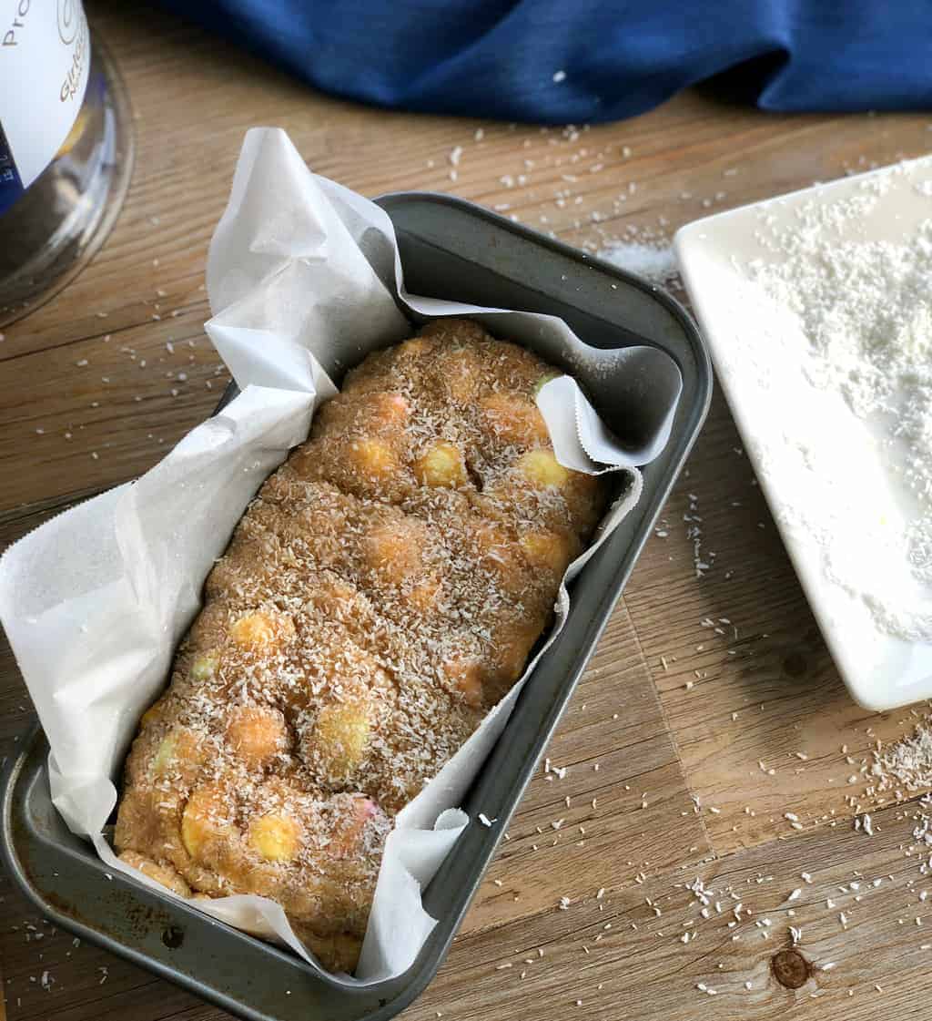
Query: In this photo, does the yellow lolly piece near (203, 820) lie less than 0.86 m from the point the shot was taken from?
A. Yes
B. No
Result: A. Yes
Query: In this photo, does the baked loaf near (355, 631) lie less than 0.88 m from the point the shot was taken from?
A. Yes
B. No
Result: A. Yes
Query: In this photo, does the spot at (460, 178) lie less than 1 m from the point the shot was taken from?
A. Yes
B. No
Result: A. Yes
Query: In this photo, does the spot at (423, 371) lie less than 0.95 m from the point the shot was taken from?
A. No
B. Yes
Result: B. Yes
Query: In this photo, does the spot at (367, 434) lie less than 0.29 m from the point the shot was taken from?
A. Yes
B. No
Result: B. No
